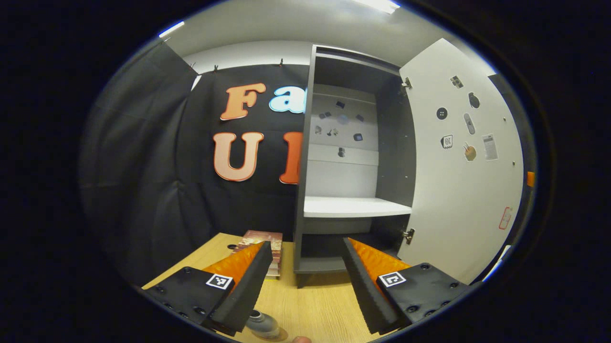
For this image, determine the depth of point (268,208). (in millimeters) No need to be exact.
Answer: ~793 mm
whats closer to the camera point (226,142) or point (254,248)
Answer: point (254,248)
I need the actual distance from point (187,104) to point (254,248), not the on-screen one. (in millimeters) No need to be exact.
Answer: ~1223 mm
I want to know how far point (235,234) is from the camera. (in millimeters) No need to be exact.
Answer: ~800 mm
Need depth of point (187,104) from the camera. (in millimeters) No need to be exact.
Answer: ~755 mm
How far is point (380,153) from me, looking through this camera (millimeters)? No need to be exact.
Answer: ~640 mm
